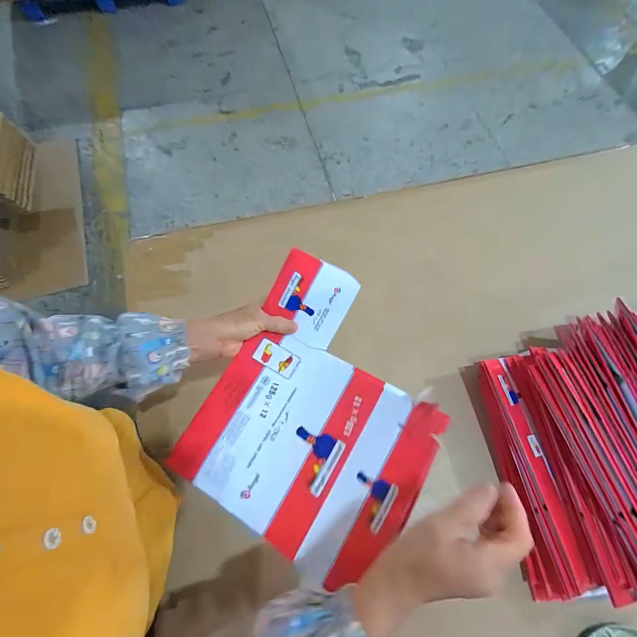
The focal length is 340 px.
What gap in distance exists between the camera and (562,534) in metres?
0.470

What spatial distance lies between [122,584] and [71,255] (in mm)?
1668

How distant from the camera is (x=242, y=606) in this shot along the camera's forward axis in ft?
1.555

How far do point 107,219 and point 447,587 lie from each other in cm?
180.4

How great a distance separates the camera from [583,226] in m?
0.767

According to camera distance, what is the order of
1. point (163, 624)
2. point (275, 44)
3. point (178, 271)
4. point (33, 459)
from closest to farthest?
point (33, 459), point (163, 624), point (178, 271), point (275, 44)

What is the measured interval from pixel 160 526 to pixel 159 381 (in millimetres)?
181

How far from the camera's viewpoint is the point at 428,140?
1.735 m

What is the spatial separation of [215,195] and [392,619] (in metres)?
1.692

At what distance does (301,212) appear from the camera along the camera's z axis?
0.744 metres

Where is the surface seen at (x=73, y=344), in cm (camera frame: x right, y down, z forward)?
(-26.7, 2.9, 38.0)

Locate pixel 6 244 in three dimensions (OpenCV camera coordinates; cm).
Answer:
(-128.9, -30.3, 146.6)

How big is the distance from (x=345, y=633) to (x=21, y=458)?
26.6cm

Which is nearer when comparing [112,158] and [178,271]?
[178,271]

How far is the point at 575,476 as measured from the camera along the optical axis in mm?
474

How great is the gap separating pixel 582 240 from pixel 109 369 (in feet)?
3.231

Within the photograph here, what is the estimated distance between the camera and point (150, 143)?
173.6cm

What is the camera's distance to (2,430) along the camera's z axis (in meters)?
0.229

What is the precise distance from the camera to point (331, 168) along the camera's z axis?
1.773 metres

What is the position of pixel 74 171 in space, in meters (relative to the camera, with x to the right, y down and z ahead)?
(-1.071, -0.645, 1.552)

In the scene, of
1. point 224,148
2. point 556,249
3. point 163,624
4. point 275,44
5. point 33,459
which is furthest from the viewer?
point 275,44

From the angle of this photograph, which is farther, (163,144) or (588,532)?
(163,144)

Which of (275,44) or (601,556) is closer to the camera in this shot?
(601,556)
